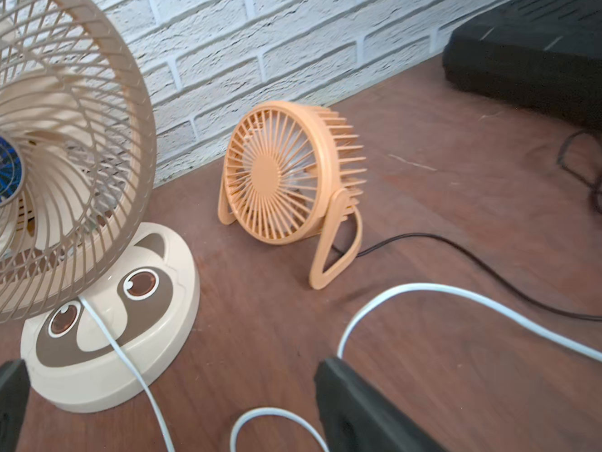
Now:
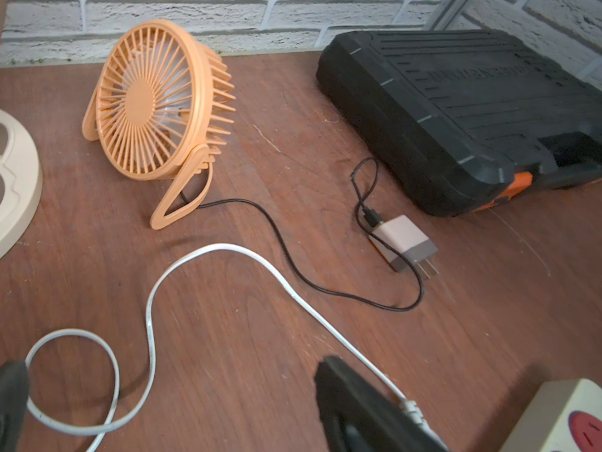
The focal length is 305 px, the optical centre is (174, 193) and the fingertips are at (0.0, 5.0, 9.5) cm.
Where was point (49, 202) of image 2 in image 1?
[208, 288]
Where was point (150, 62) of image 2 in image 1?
[264, 138]
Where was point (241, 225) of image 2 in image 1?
[419, 262]
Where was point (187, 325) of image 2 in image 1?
[395, 391]
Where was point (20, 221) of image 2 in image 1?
[190, 310]
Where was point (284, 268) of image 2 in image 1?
[509, 300]
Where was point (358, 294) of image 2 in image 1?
out of view
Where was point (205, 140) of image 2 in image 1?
[341, 184]
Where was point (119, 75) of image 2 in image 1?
[240, 160]
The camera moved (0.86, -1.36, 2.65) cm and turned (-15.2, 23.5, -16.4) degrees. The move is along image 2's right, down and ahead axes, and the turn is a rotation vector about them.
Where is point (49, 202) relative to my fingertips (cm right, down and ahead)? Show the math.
Match in image 1: (208, 288)
Lens distortion: small, but non-square pixels can throw off triangulation
Depth by eye: about 29.5 cm
Right of the camera = (x - centre x) * depth / focal length = (49 - 174) * 29.5 / 305 = -12.1 cm
Down from the camera = (y - centre y) * depth / focal length = (202 - 193) * 29.5 / 305 = 0.9 cm
From the fingertips = (right, down, depth) - fingertips = (-12.1, 0.9, 29.5) - (0.0, 5.0, 9.5) = (-12.1, -4.1, 20.0) cm
Would the fingertips close on that exact spot? no
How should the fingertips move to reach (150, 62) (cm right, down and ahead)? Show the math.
Match in image 1: (264, 138)
Lens distortion: small, but non-square pixels can throw off triangulation
Depth by eye: about 26.0 cm
Right of the camera: about -2.0 cm
Down from the camera: about -10.5 cm
From the fingertips = (right, down, depth) - fingertips = (-2.0, -10.5, 26.0) - (0.0, 5.0, 9.5) = (-2.0, -15.5, 16.5) cm
Would the fingertips close on that exact spot? no
